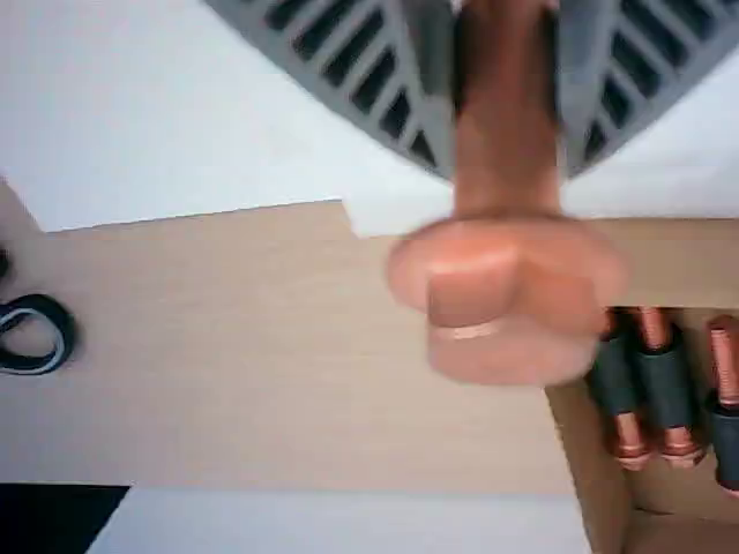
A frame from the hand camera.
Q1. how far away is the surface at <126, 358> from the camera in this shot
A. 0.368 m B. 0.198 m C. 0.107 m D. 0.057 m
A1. A

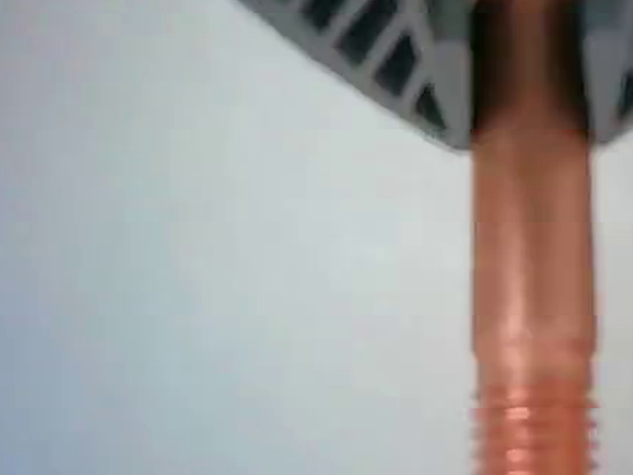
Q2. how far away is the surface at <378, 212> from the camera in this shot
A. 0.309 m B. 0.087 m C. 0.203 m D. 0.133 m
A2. D

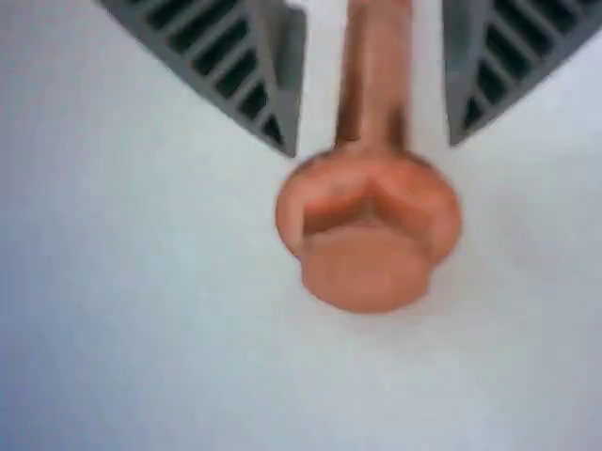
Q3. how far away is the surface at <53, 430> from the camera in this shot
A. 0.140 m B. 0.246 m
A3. B

